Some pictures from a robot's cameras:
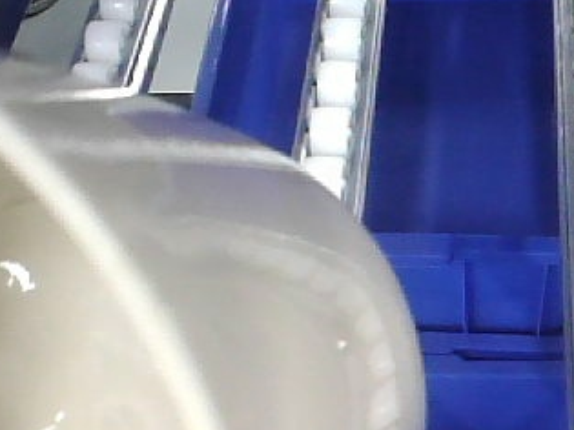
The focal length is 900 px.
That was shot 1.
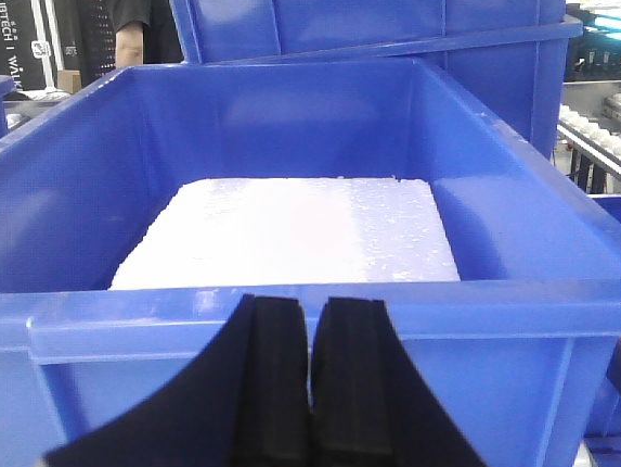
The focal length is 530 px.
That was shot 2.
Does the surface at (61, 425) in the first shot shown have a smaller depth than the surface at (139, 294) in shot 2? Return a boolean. true
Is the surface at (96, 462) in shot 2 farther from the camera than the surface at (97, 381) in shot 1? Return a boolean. false
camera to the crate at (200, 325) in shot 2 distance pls 18.9 cm
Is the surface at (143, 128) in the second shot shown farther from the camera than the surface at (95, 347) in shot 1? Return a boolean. true
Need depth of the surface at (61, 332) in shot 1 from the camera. 16.8 cm
